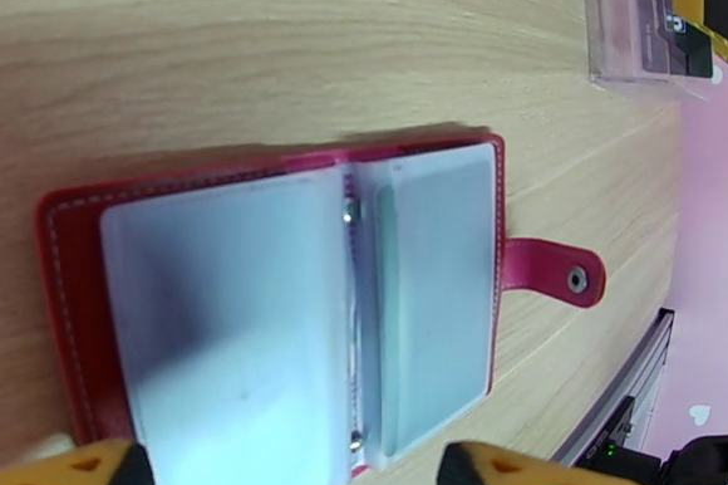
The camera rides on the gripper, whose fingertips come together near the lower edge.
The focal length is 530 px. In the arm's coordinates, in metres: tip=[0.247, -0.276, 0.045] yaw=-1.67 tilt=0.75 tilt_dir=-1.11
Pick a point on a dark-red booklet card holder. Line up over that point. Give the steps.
Dark-red booklet card holder: at (62, 230)
Where the gripper would land: (220, 414)
Offset right in the picture ≈ -0.031 m
Offset up in the picture ≈ 0.044 m
Picture right, in the arm's axes = (cos(yaw), sin(yaw)) = (cos(-1.67), sin(-1.67)) = (-0.099, -0.995)
Picture up, in the arm's axes = (-sin(yaw), cos(yaw)) = (0.995, -0.099)
Move = offset right × picture right + offset up × picture up = -0.031 × (-0.099, -0.995) + 0.044 × (0.995, -0.099) = (0.047, 0.026) m
Goal = tip + move = (0.247, -0.276) + (0.047, 0.026) = (0.294, -0.250) m
Length of the move = √(0.047² + 0.026²) = 0.054 m
Lined up before the move (within 0.02 m)? 0.054 ≥ 0.02, so no
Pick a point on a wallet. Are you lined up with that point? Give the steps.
Wallet: at (281, 307)
Where the gripper would land: (220, 414)
Offset right in the picture ≈ 0.017 m
Offset up in the picture ≈ 0.023 m
Picture right, in the arm's axes = (cos(yaw), sin(yaw)) = (cos(-1.67), sin(-1.67)) = (-0.099, -0.995)
Picture up, in the arm's axes = (-sin(yaw), cos(yaw)) = (0.995, -0.099)
Move = offset right × picture right + offset up × picture up = 0.017 × (-0.099, -0.995) + 0.023 × (0.995, -0.099) = (0.021, -0.019) m
Goal = tip + move = (0.247, -0.276) + (0.021, -0.019) = (0.268, -0.295) m
Length of the move = √(0.021² + (-0.019)²) = 0.028 m
Lined up (within 0.02 m)? 0.028 ≥ 0.02, so no
